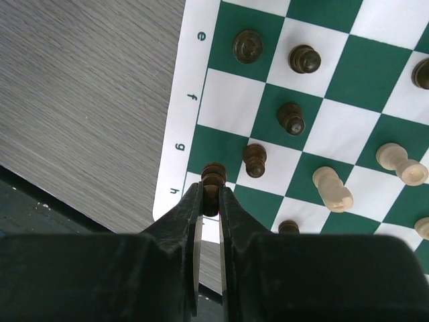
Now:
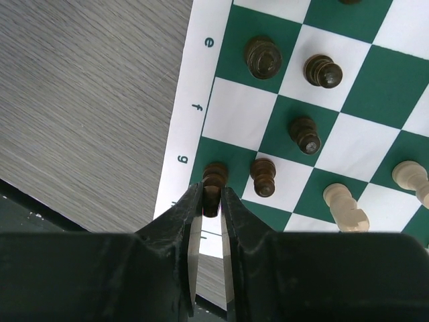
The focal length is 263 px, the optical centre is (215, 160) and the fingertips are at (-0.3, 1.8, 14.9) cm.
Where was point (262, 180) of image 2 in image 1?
[253, 161]
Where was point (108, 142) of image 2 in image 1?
[110, 132]
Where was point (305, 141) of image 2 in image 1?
[291, 123]
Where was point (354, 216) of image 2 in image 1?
[339, 193]
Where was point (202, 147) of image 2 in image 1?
[197, 134]
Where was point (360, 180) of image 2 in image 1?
[347, 162]
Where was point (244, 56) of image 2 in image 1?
[232, 46]
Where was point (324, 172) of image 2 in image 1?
[312, 155]
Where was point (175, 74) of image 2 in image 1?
[172, 66]
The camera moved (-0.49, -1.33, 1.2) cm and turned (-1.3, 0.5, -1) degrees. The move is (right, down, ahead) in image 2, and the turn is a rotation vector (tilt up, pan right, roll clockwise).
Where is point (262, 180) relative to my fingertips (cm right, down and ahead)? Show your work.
In image 1: (253, 161)
Lens distortion: small
Corrected for the turn = (253, 161) rotated by (1.3, -0.5, 1) degrees = (251, 156)
Disparity in y = 156 - 180 = -24 px
Pixels from centre = 156 - 160 = -4 px
Depth = (focal length × move down - pixels from centre × move ahead) / disparity = (263 × (-1.33) - (-4) × 1.2) / (-24) = (-349.79 - (-4.8)) / (-24) = -344.99 / (-24) = 14.4 cm
Right of the camera = (x - centre x) × depth / focal length = (262 - 215) × 14.4 / 263 = 2.6 cm
Down from the camera = (y - centre y) × depth / focal length = (180 - 160) × 14.4 / 263 = 1.1 cm
Offset = (right, down, depth) - fingertips = (2.6, 1.1, 14.4) - (-0.3, 1.8, 14.9) = (2.9, -0.7, -0.5) cm
Between the fingers? maybe
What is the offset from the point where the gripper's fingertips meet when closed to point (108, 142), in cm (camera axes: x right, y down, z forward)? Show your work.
In image 1: (110, 132)
Lens distortion: small
Corrected for the turn = (110, 132) rotated by (1.3, -0.5, 1) degrees = (108, 124)
Disparity in y = 124 - 142 = -18 px
Pixels from centre = 124 - 160 = -36 px
Depth = (focal length × move down - pixels from centre × move ahead) / disparity = (263 × (-1.33) - (-36) × 1.2) / (-18) = (-349.79 - (-43.2)) / (-18) = -306.59 / (-18) = 17.0 cm
Right of the camera = (x - centre x) × depth / focal length = (108 - 215) × 17.0 / 263 = -6.9 cm
Down from the camera = (y - centre y) × depth / focal length = (142 - 160) × 17.0 / 263 = -1.2 cm
Offset = (right, down, depth) - fingertips = (-6.9, -1.2, 17.0) - (-0.3, 1.8, 14.9) = (-6.6, -3.0, 2.1) cm
Between the fingers? no
